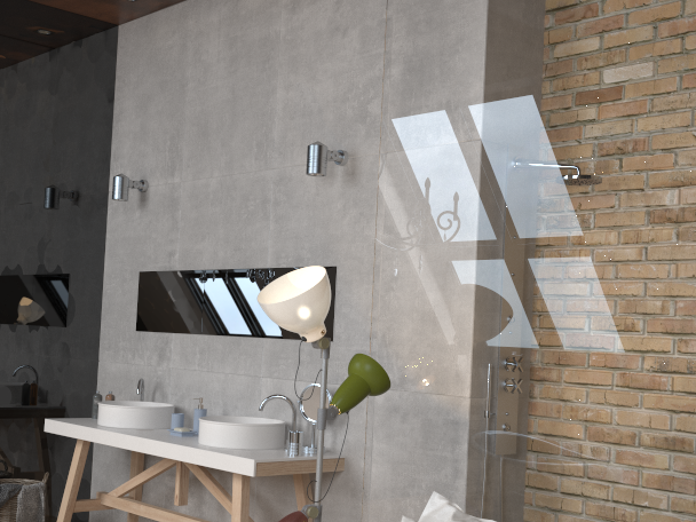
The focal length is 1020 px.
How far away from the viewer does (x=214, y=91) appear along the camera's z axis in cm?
599

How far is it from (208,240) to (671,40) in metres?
3.33

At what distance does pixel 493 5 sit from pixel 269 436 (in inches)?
93.5

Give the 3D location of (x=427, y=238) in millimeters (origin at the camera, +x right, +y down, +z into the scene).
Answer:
(297, -83, 3810)

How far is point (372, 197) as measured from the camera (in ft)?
16.2

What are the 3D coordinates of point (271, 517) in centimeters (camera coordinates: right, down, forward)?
(-40, 135, 528)

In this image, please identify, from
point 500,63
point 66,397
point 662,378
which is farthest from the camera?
point 66,397

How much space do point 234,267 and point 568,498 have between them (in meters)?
2.89

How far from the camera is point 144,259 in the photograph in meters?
6.39

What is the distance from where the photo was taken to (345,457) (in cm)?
492

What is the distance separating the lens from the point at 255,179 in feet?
18.5

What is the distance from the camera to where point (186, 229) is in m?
6.08

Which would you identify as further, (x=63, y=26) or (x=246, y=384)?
(x=63, y=26)

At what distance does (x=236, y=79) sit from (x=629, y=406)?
3.44 m

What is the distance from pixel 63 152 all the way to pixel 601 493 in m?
4.53

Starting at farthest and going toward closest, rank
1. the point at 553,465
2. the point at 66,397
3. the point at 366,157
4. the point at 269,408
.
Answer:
the point at 66,397
the point at 269,408
the point at 366,157
the point at 553,465

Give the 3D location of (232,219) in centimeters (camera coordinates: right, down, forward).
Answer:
(-65, -24, 575)

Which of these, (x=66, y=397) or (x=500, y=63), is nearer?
(x=500, y=63)

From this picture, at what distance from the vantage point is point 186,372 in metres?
5.96

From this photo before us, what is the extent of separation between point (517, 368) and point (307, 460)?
1.62 meters

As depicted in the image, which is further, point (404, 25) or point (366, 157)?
point (366, 157)

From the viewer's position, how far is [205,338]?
5843 millimetres

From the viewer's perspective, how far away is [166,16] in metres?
6.45
